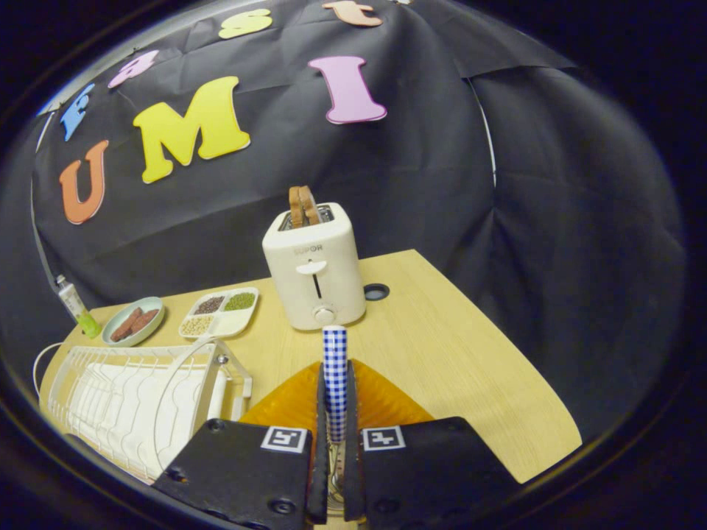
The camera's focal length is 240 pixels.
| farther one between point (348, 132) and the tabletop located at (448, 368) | Point (348, 132). |
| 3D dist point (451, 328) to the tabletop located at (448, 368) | 0.080 m. |
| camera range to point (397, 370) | 0.246 m. |
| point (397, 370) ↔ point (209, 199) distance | 0.612 m. |
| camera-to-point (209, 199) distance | 0.521 m. |
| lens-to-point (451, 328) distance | 0.301 m. |
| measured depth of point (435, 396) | 0.200 m. |
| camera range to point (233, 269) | 0.609 m. |
